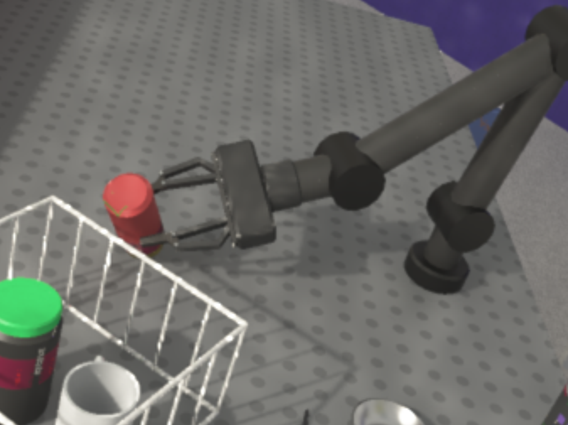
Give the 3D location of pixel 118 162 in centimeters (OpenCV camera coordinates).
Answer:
(-25.8, -7.8, 137.0)

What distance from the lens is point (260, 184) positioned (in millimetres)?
1117

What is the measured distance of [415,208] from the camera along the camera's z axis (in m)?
1.507

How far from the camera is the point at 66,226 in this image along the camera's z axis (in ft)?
3.941

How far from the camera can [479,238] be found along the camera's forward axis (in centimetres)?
127.2

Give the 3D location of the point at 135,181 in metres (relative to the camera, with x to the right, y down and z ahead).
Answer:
(-0.180, -0.038, 1.066)

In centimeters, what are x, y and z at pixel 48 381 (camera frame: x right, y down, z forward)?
(-24.0, 17.2, 89.4)

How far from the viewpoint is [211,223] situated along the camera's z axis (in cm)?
111.0

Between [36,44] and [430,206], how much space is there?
0.809 m

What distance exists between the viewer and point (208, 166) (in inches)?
45.20

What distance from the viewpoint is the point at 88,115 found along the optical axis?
1.463 meters

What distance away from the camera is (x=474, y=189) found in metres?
1.239

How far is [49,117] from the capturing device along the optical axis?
1425mm
